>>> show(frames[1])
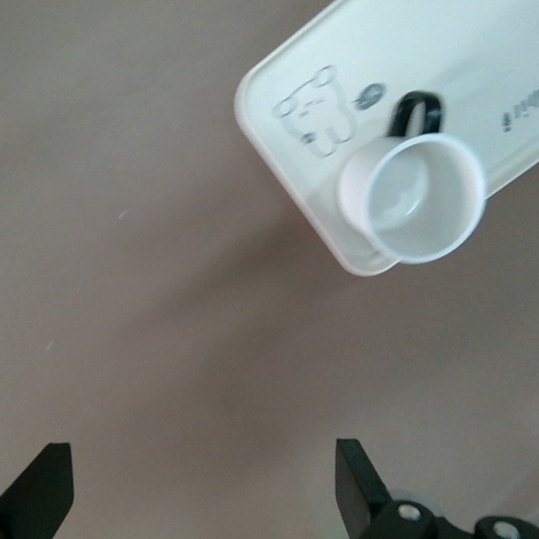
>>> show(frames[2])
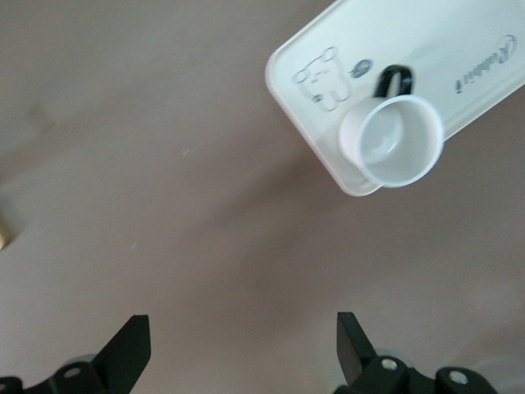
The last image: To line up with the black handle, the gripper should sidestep right.
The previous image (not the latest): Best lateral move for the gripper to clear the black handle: left.
